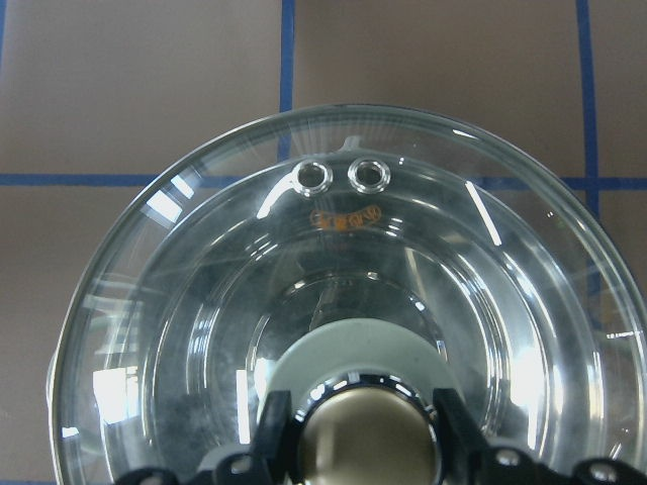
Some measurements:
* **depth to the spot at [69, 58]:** 37.7 cm.
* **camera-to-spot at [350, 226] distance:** 23.3 cm.
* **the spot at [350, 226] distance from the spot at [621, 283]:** 12.2 cm.
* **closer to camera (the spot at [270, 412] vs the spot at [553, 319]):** The spot at [270, 412].
